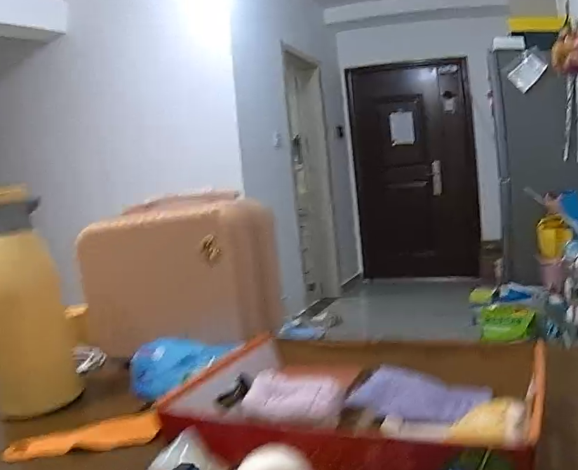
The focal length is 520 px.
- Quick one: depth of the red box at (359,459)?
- 0.356 metres.
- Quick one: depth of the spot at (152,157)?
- 3.261 metres.
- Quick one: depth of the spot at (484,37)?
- 4.399 metres.
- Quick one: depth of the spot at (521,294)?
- 2.797 metres.
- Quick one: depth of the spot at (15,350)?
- 0.632 metres.
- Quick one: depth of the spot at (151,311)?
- 0.765 metres.
